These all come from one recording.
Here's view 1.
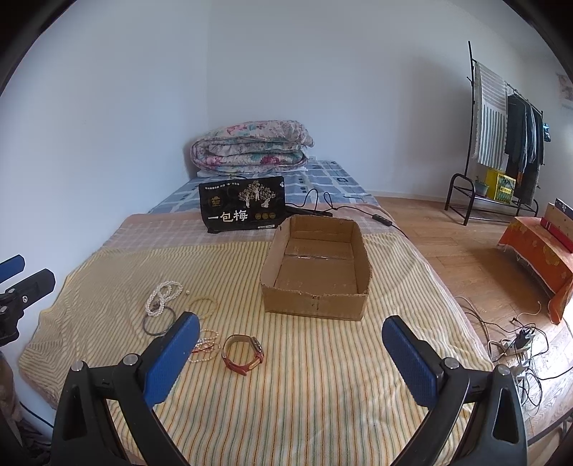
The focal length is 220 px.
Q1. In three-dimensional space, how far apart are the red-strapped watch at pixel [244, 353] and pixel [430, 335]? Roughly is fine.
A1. 12 in

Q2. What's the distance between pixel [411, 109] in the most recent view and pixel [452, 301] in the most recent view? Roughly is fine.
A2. 71 in

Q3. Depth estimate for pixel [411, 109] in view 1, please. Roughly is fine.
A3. 54 in

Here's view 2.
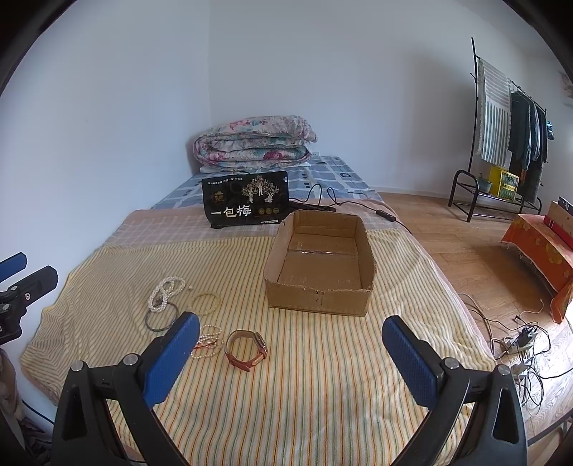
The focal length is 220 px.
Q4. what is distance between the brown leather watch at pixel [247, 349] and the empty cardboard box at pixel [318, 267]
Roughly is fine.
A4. 8 in

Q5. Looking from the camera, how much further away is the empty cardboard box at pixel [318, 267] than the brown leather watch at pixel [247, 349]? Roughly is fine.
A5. 6 in

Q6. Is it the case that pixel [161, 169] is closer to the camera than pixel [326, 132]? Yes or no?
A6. yes

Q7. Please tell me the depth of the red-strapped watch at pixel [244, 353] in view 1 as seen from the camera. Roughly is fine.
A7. 11 in

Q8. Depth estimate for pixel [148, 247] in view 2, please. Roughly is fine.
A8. 20 in

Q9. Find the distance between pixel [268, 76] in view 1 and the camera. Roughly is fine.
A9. 51 in

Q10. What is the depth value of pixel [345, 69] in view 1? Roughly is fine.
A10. 49 in

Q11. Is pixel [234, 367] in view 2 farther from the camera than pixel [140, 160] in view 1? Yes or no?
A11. no

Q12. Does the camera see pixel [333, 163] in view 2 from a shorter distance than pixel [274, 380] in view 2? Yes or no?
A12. no

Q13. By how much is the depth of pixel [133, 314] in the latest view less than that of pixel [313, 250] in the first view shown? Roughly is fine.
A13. 7 in

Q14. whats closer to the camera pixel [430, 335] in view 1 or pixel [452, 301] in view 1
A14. pixel [430, 335] in view 1

